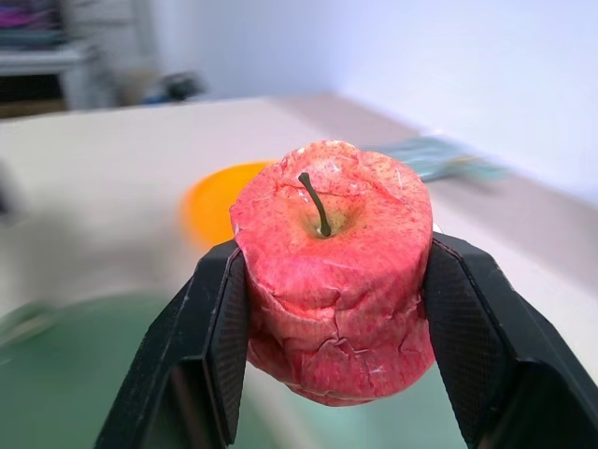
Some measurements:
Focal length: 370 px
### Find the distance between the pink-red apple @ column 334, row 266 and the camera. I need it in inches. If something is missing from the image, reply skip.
3.1

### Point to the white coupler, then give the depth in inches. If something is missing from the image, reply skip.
skip

